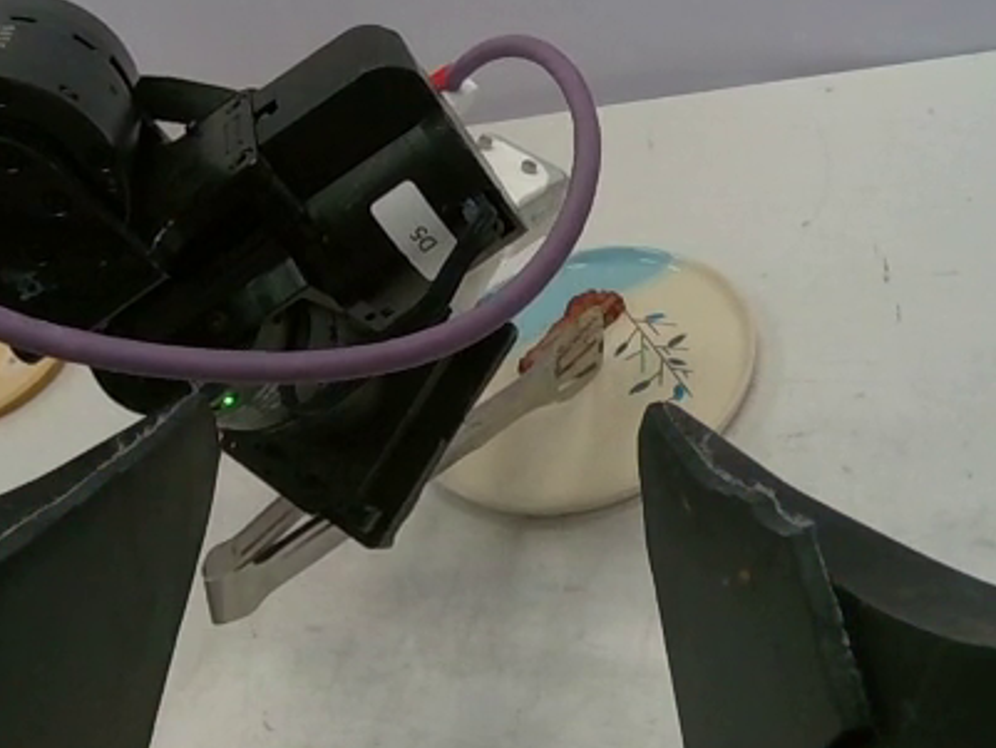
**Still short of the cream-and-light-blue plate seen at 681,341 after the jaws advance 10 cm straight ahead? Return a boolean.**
True

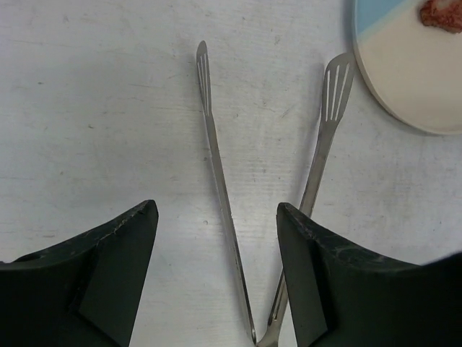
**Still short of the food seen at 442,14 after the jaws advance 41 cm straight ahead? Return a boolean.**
False

